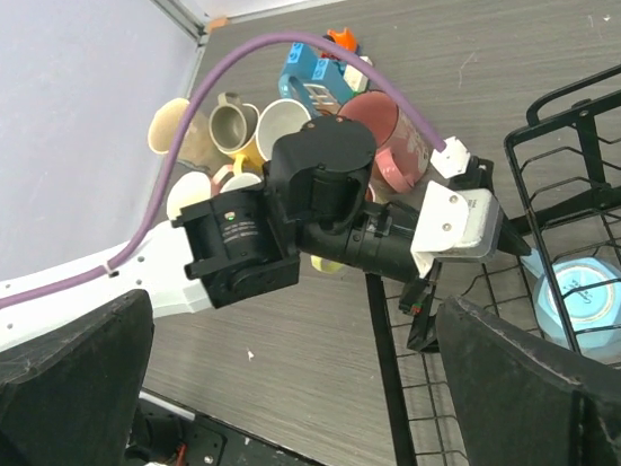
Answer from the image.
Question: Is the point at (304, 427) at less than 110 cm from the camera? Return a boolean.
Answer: true

